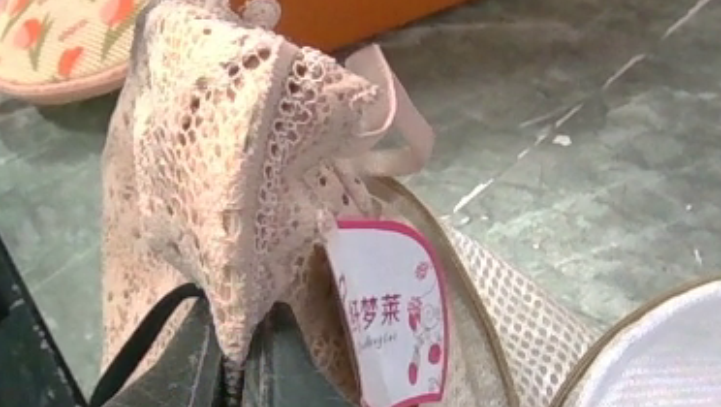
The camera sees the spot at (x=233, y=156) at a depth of 0.12 meters.
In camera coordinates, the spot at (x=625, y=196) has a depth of 0.38 meters.
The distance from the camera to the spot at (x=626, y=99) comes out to 0.41 meters.
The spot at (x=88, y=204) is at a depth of 0.49 meters.
